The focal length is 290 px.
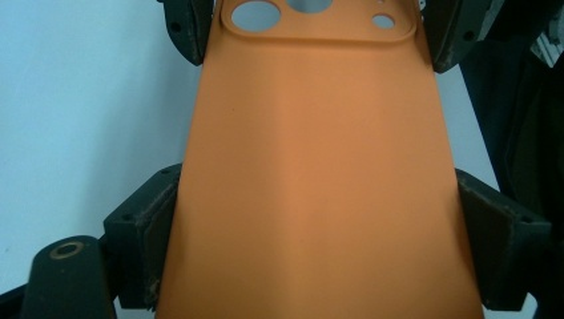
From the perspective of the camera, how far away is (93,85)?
0.182m

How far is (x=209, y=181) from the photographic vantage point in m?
0.071

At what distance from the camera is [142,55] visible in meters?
0.192

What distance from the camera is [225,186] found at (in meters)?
0.070

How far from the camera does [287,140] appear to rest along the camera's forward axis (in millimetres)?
75

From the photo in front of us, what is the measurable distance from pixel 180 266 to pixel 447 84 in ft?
0.643

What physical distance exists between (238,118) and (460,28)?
6.6 centimetres

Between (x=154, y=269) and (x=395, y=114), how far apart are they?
2.77 inches

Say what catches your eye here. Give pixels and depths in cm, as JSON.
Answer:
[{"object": "case", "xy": [319, 173], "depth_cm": 7.2}]

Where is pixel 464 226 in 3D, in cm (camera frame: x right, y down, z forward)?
(4.3, 1.6, 6.7)

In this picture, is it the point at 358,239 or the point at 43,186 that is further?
the point at 43,186

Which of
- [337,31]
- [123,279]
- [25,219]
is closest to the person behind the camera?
[123,279]

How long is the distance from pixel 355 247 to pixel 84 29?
0.233 m

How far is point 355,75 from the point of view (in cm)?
8.3

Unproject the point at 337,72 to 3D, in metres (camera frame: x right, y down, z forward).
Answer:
(0.016, -0.025, 0.084)

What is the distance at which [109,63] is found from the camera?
18.9 cm

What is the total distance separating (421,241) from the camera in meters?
0.066
